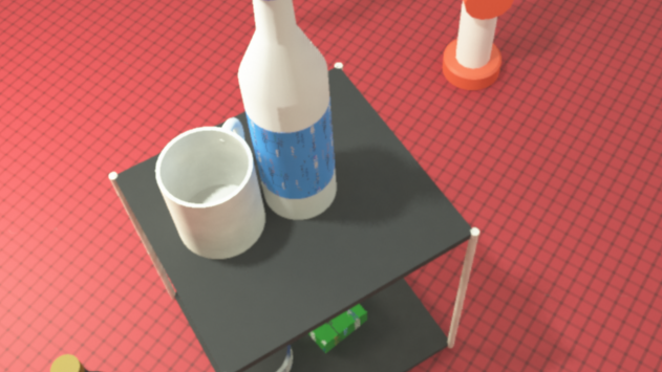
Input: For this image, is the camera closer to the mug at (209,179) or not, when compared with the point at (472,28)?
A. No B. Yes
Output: B. Yes
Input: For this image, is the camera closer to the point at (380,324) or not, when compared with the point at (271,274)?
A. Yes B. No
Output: B. No
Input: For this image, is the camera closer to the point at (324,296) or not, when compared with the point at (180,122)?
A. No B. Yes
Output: B. Yes
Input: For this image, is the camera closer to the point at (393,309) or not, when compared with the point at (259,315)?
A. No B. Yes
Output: A. No
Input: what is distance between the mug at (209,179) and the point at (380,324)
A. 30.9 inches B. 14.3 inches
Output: B. 14.3 inches
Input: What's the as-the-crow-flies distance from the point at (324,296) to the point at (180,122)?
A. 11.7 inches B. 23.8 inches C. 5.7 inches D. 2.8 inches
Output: B. 23.8 inches
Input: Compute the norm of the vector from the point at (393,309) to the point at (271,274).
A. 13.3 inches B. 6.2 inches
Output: A. 13.3 inches
